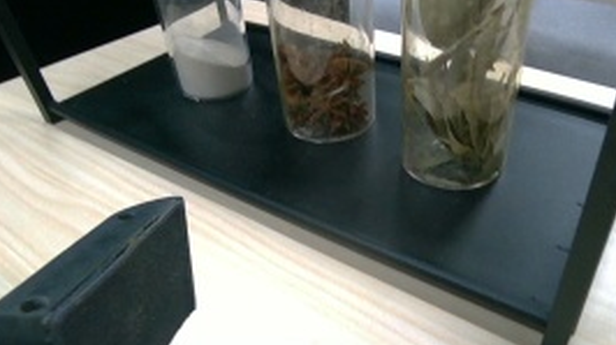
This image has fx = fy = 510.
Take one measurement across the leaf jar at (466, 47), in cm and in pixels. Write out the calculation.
Real span ≈ 5.9 cm
Edge pixels: (404, 47), (522, 47)
Apparent span = 522 − 404 = 118 px
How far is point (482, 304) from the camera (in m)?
0.240
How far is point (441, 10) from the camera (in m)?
0.236
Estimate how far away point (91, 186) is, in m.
0.323
